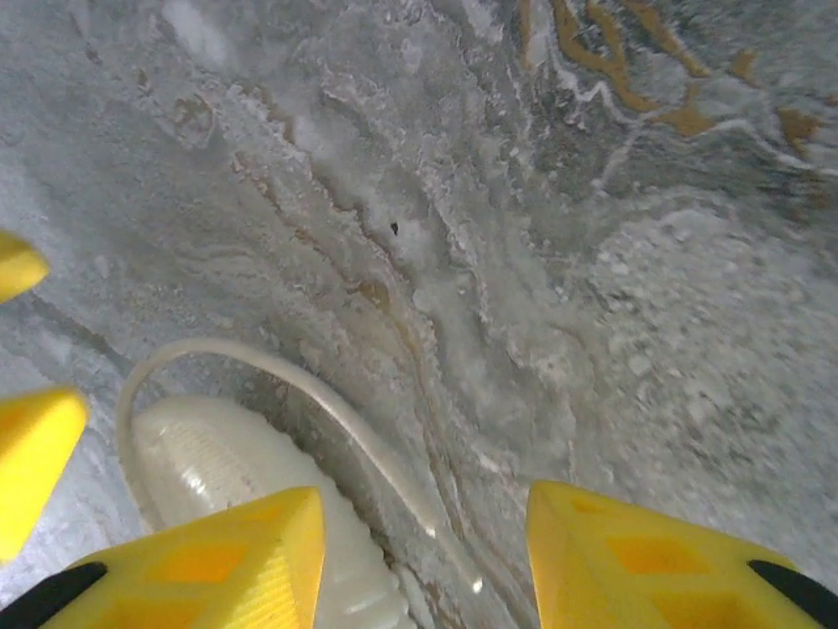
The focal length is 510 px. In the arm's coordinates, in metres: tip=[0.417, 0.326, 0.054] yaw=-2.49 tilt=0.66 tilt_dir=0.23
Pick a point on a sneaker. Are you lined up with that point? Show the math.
Sneaker: at (221, 459)
Going straight down, the gripper lands at: (508, 442)
Offset right in the picture: about -0.073 m
Offset up in the picture: about -0.012 m
Picture right, in the arm's axes = (cos(yaw), sin(yaw)) = (cos(-2.49), sin(-2.49)) = (-0.795, -0.606)
Picture up, in the arm's axes = (-sin(yaw), cos(yaw)) = (0.606, -0.795)
Move = offset right * picture right + offset up * picture up = -0.073 * (-0.795, -0.606) + (-0.012) * (0.606, -0.795) = (0.051, 0.054) m
New position = tip + move = (0.417, 0.326) + (0.051, 0.054) = (0.468, 0.380) m
Length of the move = sqrt(0.051^2 + 0.054^2) = 0.074 m
Lined up (within 0.02 m)? 0.074 >= 0.02, so no
